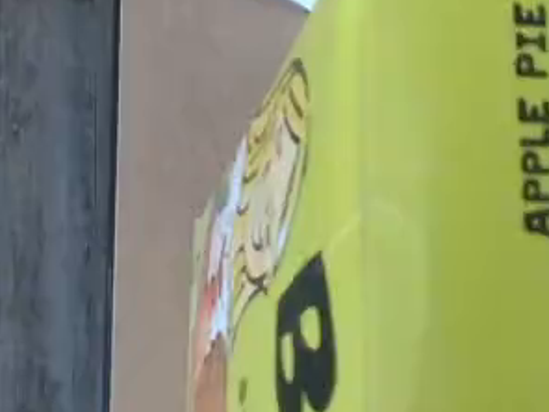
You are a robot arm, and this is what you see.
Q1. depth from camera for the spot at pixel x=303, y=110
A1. About 153 mm.

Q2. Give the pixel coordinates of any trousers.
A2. I don't see any trousers in this image.

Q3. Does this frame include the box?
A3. Yes.

